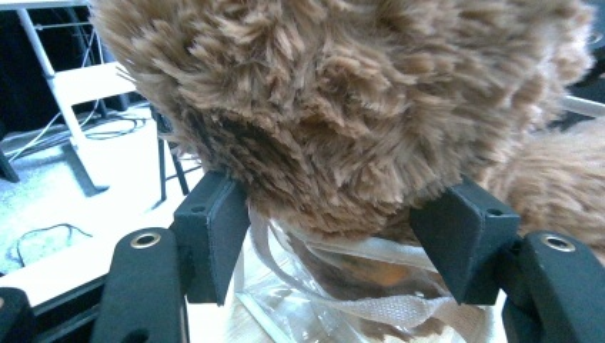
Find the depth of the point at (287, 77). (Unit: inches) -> 2.9 inches
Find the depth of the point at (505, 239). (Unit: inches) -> 2.8 inches
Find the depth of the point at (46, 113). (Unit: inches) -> 63.4 inches
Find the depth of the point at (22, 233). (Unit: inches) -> 44.0 inches
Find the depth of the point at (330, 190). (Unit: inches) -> 3.4 inches
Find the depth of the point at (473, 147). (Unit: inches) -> 3.2 inches
